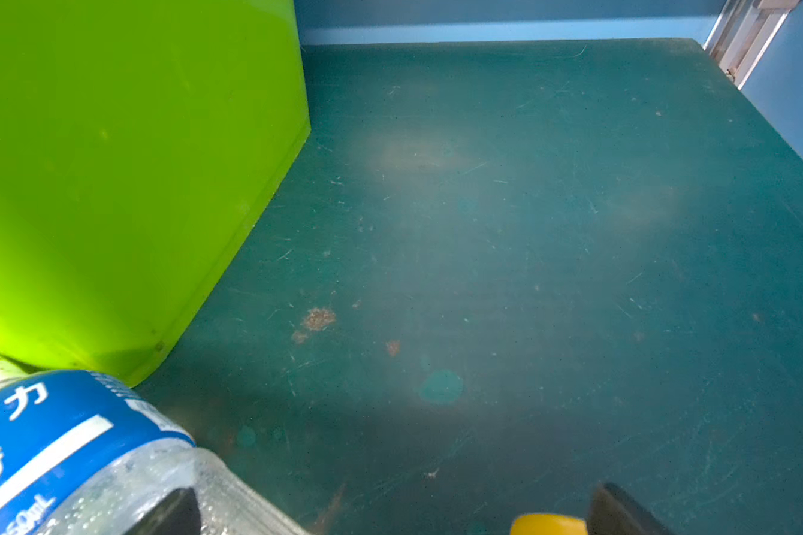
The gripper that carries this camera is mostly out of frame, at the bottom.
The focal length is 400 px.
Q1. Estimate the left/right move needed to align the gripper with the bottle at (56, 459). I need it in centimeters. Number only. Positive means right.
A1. -8

